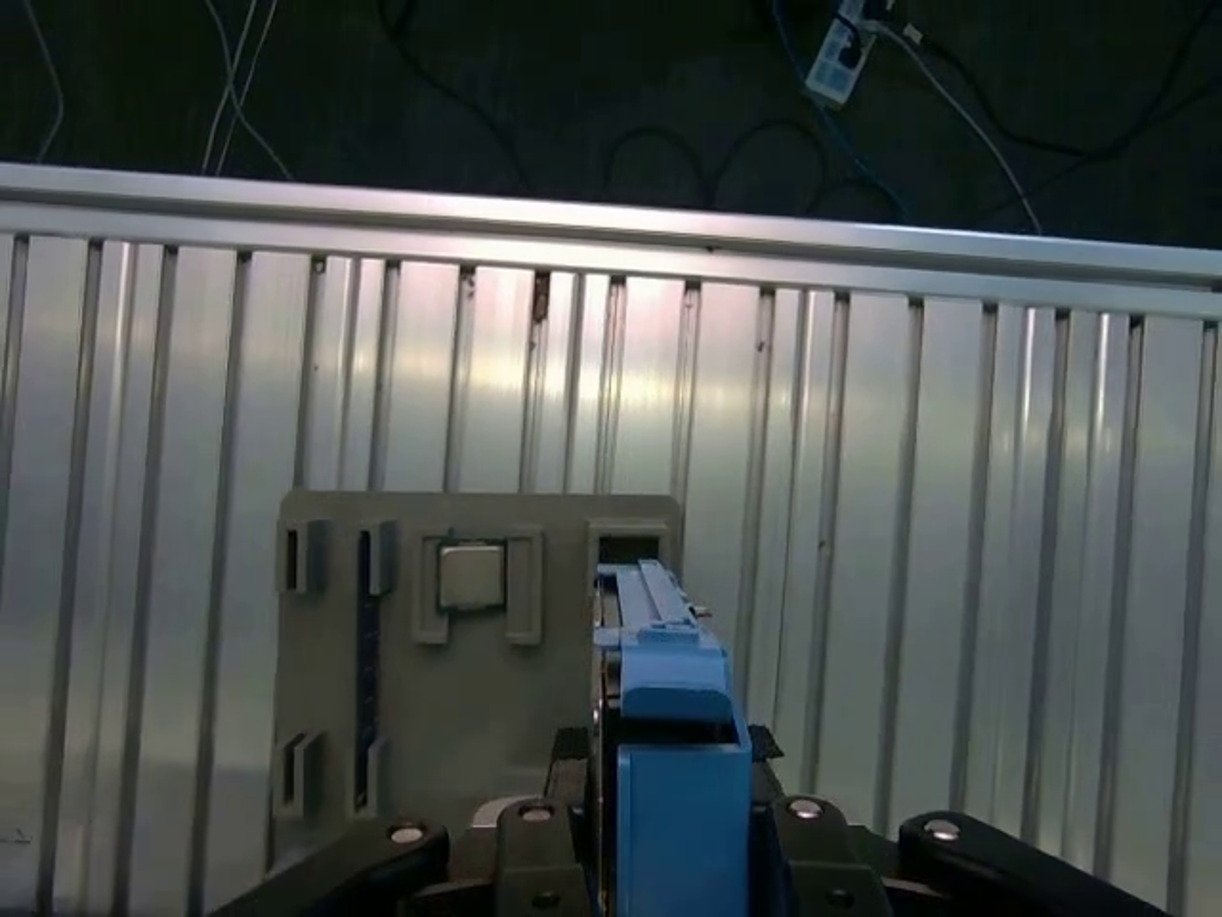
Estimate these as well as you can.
Operator: Not the length, the width: how wide is the chip at (x=468, y=574)?
Robot: It's about 32 millimetres across.
Operator: Please report the distance between the lens and the disk at (x=669, y=765).
Robot: The disk at (x=669, y=765) sits about 118 millimetres away.
